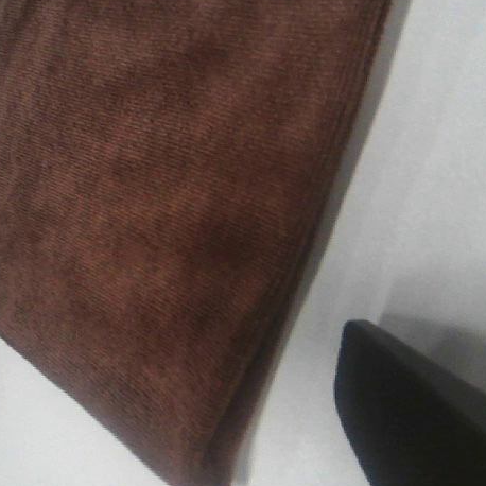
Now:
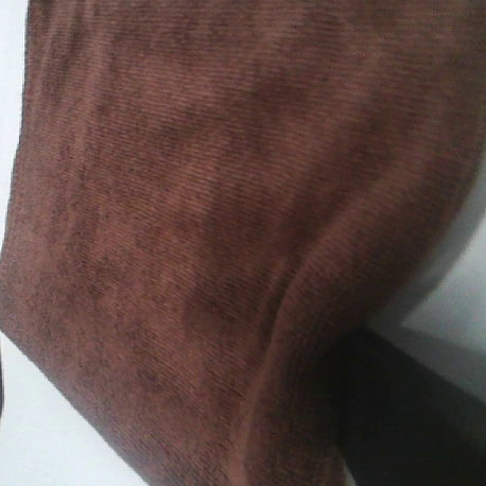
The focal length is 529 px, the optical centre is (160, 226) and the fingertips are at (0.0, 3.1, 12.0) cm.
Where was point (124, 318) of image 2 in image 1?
[61, 258]
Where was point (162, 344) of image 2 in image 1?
[94, 276]
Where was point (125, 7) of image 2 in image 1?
out of view
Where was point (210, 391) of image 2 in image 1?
[135, 310]
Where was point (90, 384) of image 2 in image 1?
[25, 321]
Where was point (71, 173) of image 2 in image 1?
[17, 129]
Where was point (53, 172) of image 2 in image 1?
out of view
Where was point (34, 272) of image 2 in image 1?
out of view
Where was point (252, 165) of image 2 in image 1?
[181, 116]
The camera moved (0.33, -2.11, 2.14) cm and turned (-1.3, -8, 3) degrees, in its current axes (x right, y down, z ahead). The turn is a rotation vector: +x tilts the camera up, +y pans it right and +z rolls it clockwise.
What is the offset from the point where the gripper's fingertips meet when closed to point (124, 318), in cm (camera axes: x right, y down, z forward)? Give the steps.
Match in image 1: (61, 258)
Lens distortion: small
With the camera's turn undone = (61, 258) rotated by (1.3, 8, -3) degrees = (137, 249)
Disparity in y = 249 - 318 = -69 px
Pixels from centre = 249 - 226 = 23 px
Depth = (focal length × move down - pixels from centre × move ahead) / disparity = (529 × (-2.11) - 23 × 2.14) / (-69) = (-1116.19 - 49.22) / (-69) = -1165.41 / (-69) = 16.9 cm
Right of the camera = (x - centre x) × depth / focal length = (124 - 160) × 16.9 / 529 = -1.2 cm
Down from the camera = (y - centre y) × depth / focal length = (318 - 226) × 16.9 / 529 = 2.9 cm
Offset = (right, down, depth) - fingertips = (-1.2, 2.9, 16.9) - (0.0, 3.1, 12.0) = (-1.2, -0.2, 4.9) cm
If I closed now, would that point be between the fingertips? no
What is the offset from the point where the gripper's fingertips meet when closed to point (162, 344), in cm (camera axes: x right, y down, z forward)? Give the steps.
Match in image 1: (94, 276)
Lens distortion: small
With the camera's turn undone = (94, 276) rotated by (1.3, 8, -3) degrees = (171, 265)
Disparity in y = 265 - 344 = -79 px
Pixels from centre = 265 - 226 = 39 px
Depth = (focal length × move down - pixels from centre × move ahead) / disparity = (529 × (-2.11) - 39 × 2.14) / (-79) = (-1116.19 - 83.46) / (-79) = -1199.65 / (-79) = 15.2 cm
Right of the camera = (x - centre x) × depth / focal length = (162 - 160) × 15.2 / 529 = 0.1 cm
Down from the camera = (y - centre y) × depth / focal length = (344 - 226) × 15.2 / 529 = 3.4 cm
Offset = (right, down, depth) - fingertips = (0.1, 3.4, 15.2) - (0.0, 3.1, 12.0) = (0.1, 0.3, 3.2) cm
If I closed now, would that point be between the fingertips? no
